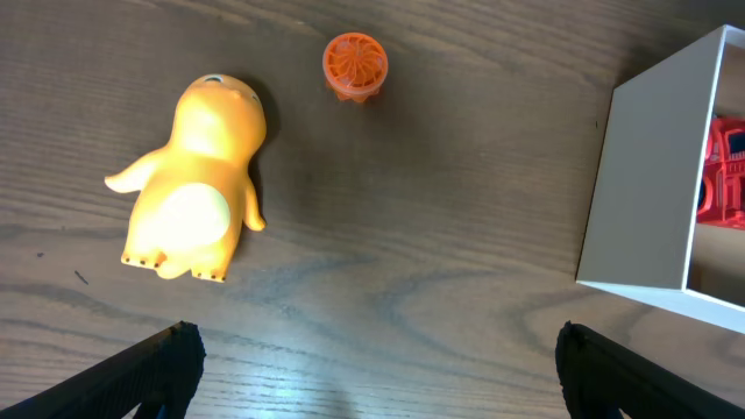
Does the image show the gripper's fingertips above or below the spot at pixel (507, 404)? Above
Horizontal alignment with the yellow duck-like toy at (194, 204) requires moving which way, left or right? Left
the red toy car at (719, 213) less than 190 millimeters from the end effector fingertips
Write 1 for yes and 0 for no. 0
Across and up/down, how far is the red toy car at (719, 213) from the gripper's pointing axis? Right: 281 millimeters; down: 64 millimeters
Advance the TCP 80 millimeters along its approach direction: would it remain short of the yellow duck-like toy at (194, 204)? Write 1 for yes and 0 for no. 1
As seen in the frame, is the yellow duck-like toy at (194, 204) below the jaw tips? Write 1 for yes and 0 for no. 0
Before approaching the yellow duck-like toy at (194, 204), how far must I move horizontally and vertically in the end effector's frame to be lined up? Left: 110 millimeters; down: 25 millimeters
